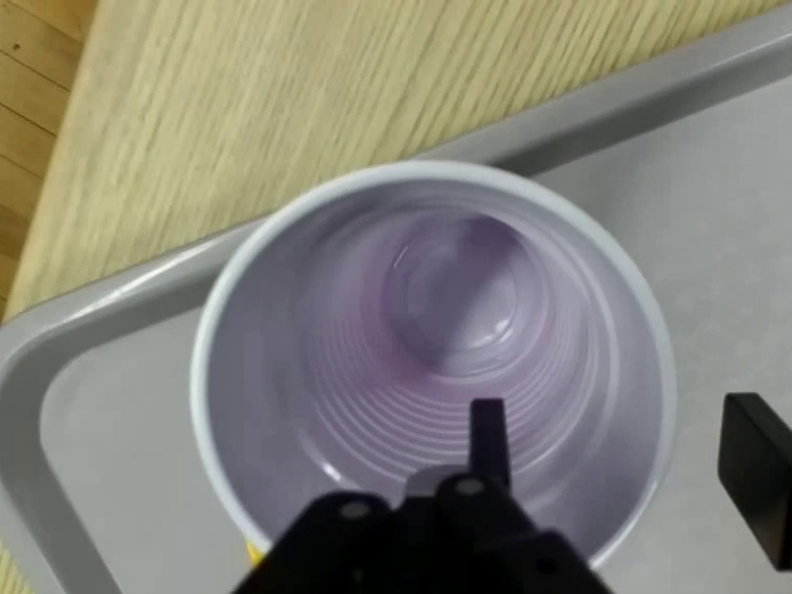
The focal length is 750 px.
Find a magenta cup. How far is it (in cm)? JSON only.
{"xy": [430, 290], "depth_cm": 25.5}
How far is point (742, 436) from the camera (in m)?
0.154
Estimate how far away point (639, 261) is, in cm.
25.2
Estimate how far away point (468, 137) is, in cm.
22.8
